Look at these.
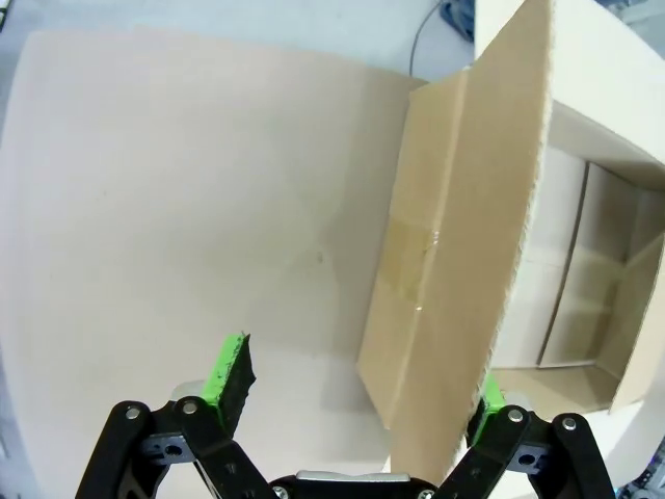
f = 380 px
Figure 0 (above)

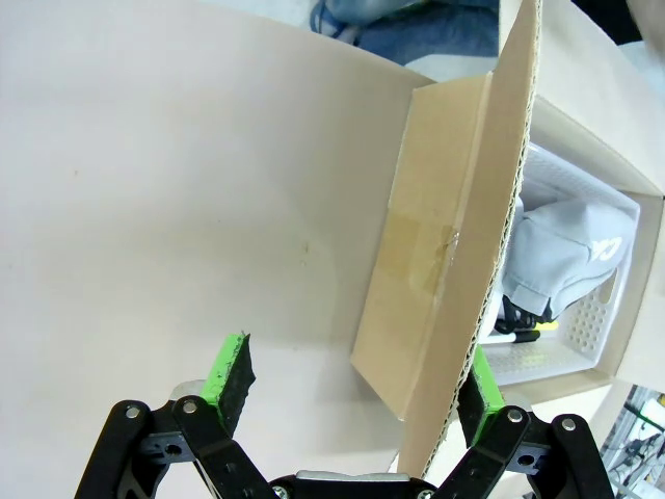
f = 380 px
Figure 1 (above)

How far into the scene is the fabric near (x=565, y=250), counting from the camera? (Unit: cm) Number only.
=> 30.1
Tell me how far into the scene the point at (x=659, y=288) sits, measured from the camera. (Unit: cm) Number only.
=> 34.5
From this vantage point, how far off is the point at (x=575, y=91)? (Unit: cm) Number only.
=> 23.7
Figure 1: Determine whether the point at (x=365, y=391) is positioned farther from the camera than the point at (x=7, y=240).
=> Yes.
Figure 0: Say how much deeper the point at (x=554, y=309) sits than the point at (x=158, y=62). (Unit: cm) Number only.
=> 11.6
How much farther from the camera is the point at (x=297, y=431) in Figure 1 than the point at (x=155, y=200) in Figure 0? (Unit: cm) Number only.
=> 6.3
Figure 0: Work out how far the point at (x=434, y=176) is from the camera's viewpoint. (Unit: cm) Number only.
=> 22.7
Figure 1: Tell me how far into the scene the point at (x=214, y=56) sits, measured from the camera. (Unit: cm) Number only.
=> 24.5
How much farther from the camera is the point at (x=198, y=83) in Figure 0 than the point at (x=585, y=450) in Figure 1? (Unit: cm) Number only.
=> 19.5
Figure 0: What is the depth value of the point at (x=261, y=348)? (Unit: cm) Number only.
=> 32.6
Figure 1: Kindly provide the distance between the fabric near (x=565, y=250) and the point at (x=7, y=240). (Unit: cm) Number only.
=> 47.7
